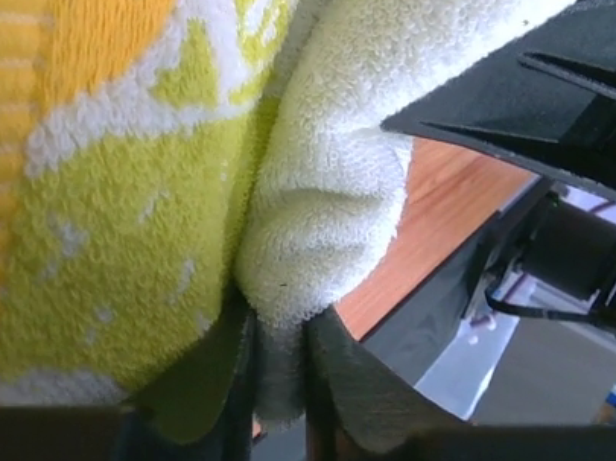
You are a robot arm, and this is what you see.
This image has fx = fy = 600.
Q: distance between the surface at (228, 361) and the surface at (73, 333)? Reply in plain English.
Taking depth into account, the surface at (228, 361) and the surface at (73, 333) are 24 mm apart.

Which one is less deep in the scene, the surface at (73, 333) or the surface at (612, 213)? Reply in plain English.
For the surface at (73, 333) versus the surface at (612, 213), closer to the camera is the surface at (73, 333).

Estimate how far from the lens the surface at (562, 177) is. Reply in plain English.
Relative to the camera, the surface at (562, 177) sits at a depth of 153 mm.

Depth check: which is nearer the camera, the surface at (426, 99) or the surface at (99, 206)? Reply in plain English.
In this photo, of the surface at (426, 99) and the surface at (99, 206), the one closer to the camera is the surface at (99, 206).

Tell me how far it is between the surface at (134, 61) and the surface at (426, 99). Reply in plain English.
Taking depth into account, the surface at (134, 61) and the surface at (426, 99) are 66 mm apart.

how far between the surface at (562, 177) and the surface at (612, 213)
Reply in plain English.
The vector from the surface at (562, 177) to the surface at (612, 213) has a length of 328 mm.

